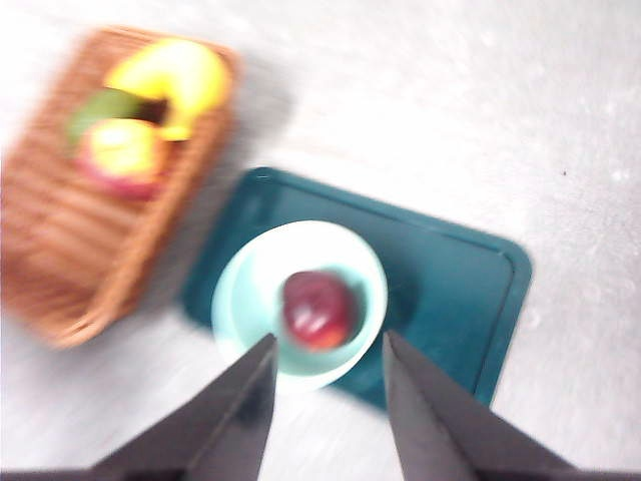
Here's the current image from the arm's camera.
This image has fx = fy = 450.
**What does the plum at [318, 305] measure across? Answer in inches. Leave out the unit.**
2.1

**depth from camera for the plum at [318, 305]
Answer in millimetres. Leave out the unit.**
311

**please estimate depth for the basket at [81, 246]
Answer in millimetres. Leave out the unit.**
435

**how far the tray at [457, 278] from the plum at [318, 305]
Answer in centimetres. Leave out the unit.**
11.7

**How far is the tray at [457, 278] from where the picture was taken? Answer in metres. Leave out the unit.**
0.355

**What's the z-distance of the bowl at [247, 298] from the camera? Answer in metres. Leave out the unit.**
0.341

